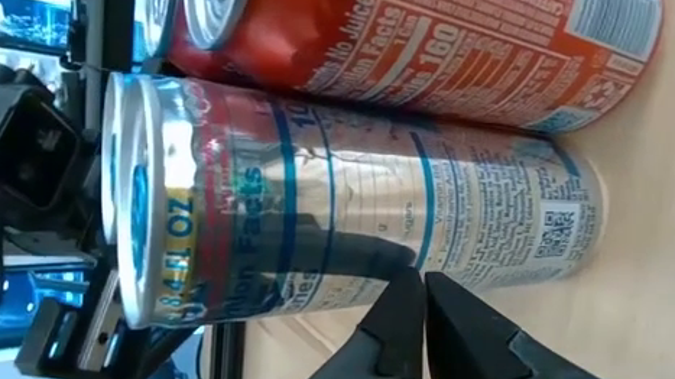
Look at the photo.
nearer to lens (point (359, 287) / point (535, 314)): Point (359, 287)
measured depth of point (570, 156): 14.9 cm
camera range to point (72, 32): 97.3 cm
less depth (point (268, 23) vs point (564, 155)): Point (268, 23)
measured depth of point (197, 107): 9.7 cm
